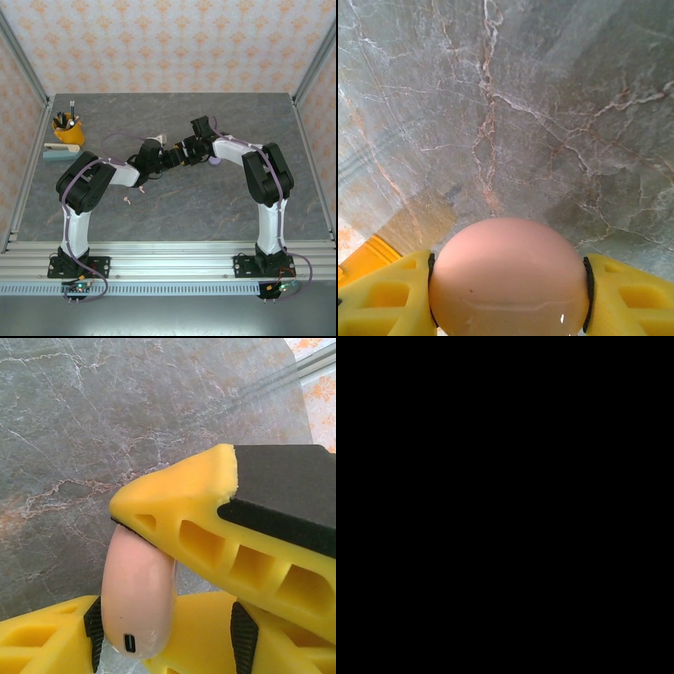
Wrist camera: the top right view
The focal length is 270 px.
**Question:** Check whether the pale pink charging case at column 510, row 274 sits less than 60 mm away from the jaw tips. Return a boolean.
**Answer:** true

